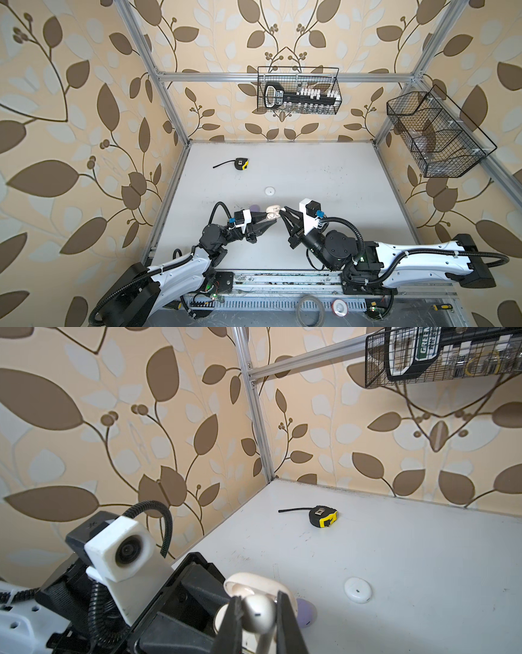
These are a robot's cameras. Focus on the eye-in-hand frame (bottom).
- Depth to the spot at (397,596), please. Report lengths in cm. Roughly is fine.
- I'd estimate 39 centimeters.
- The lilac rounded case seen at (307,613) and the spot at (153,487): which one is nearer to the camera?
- The lilac rounded case seen at (307,613), I think.
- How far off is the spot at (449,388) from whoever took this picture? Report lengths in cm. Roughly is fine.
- 48 centimeters, roughly.
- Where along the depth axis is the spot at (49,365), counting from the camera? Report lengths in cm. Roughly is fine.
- 41 centimeters from the camera.
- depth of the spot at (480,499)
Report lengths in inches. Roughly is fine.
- 21 inches from the camera.
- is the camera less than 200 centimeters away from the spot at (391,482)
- yep
